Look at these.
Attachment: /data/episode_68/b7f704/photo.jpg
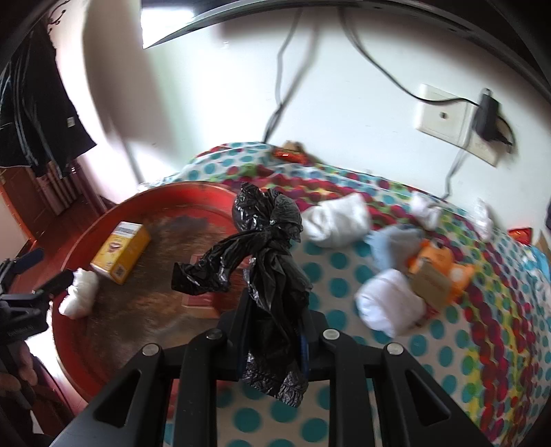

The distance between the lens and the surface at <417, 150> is 11 inches.
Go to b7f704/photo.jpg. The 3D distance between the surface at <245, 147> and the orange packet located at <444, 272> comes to 16 inches.
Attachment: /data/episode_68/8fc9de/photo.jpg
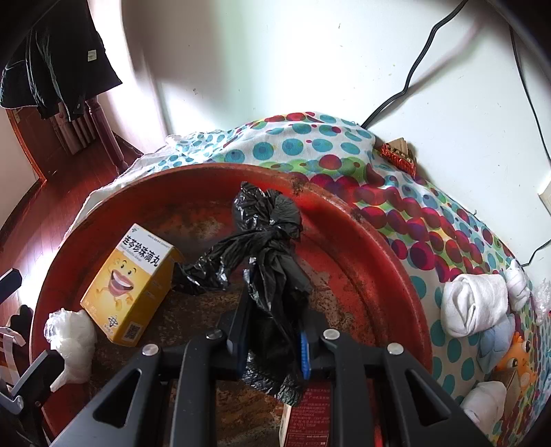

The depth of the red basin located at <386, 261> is 5 inches.
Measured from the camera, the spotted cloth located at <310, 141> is 9 inches away.
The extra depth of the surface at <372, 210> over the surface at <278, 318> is 4 inches.
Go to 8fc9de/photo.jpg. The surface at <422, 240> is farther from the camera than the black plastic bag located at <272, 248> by 3 inches.
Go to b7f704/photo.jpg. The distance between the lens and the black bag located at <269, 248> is 4 inches.
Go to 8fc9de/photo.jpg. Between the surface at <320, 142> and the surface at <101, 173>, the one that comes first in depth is the surface at <320, 142>.
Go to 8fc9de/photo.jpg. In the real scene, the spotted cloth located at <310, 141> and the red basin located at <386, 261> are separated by 7 inches, point to point.
